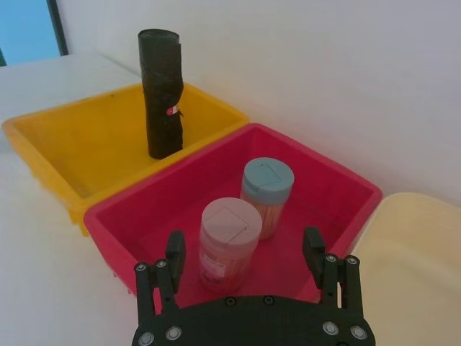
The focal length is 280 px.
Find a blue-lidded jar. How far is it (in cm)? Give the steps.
Position in the image: (268, 180)
Endpoints: (241, 191), (284, 205)
Apparent span = sqrt((284 - 241)^2 + (205 - 191)^2) = 45 px
True span: about 4.3 cm
Distance from the camera = focal length * true span / apparent span = 280 * 4.3 / 45 = 26.8 cm
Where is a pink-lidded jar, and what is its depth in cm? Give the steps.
Position in the image: (231, 221)
Endpoints: (200, 240), (253, 249)
Apparent span = sqrt((253 - 200)^2 + (249 - 240)^2) = 54 px
True span: about 4.3 cm
Distance from the camera = focal length * true span / apparent span = 280 * 4.3 / 54 = 22.3 cm
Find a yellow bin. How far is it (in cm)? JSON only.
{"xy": [83, 147], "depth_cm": 41.4}
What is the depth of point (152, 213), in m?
0.294
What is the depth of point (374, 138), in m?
0.338
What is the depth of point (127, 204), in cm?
26.3
